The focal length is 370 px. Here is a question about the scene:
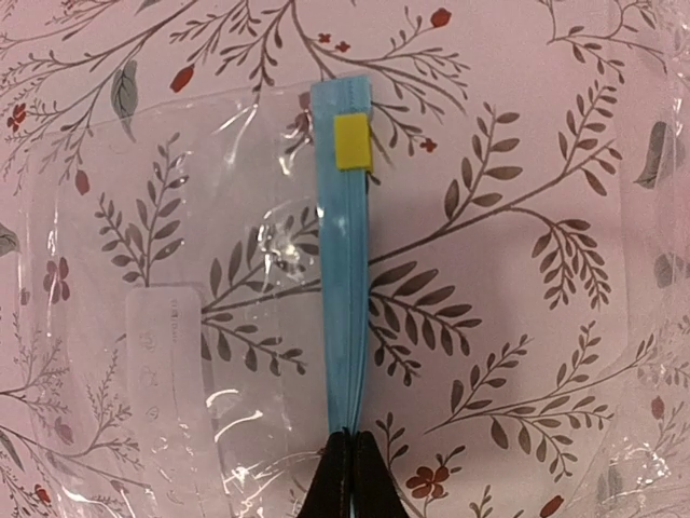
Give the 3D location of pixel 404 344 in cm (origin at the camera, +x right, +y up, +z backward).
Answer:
(1.6, -2.3, -9.6)

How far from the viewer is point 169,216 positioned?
101 mm

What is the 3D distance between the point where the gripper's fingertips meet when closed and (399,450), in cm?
1.4

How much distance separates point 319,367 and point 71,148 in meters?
0.117

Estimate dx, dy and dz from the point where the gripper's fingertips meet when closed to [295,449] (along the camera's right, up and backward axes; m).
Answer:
(-0.016, -0.004, -0.004)

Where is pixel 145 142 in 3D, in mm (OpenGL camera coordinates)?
(-65, 37, -102)

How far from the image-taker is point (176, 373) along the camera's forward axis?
0.100 meters

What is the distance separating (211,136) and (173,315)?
5.4 cm

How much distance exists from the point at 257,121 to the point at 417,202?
2.02 inches

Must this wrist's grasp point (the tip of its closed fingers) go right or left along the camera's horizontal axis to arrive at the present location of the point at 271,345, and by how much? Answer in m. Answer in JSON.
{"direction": "left", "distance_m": 0.022}

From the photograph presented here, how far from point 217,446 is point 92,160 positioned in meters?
0.104

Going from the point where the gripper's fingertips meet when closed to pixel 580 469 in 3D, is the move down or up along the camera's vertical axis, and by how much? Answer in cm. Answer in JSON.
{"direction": "down", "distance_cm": 1.8}

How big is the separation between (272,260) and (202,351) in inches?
1.36

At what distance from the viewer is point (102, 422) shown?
10.2 cm

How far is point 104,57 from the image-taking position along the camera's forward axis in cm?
10.5

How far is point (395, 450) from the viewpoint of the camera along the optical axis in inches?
3.75

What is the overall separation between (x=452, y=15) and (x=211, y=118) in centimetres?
8.2

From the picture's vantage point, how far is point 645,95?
3.57 inches

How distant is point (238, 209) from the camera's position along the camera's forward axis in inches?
3.92

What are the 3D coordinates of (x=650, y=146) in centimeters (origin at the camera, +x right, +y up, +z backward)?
(10.3, 3.7, -9.1)

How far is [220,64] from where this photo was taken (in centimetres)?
10.1

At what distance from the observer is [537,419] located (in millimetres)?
92
